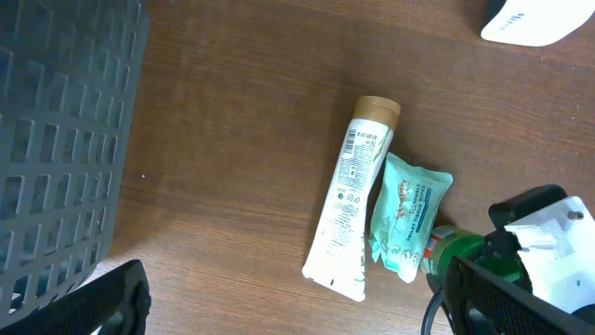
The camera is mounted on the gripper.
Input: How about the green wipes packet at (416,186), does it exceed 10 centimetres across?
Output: no
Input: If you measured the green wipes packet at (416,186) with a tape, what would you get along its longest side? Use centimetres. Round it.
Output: 11 centimetres
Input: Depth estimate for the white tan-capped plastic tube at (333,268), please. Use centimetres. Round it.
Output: 33 centimetres
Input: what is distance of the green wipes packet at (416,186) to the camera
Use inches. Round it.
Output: 13 inches
